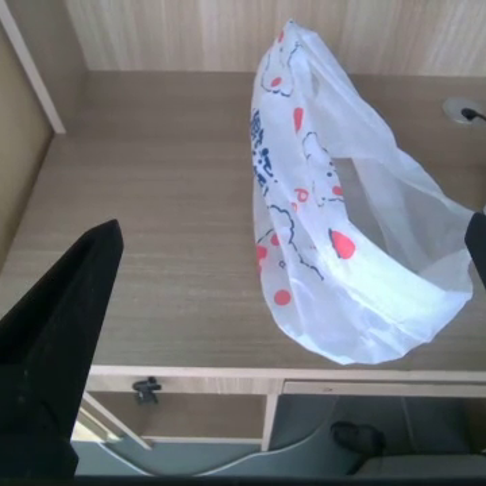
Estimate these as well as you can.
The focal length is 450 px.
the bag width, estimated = 28.8 centimeters.
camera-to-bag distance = 39.8 centimeters.
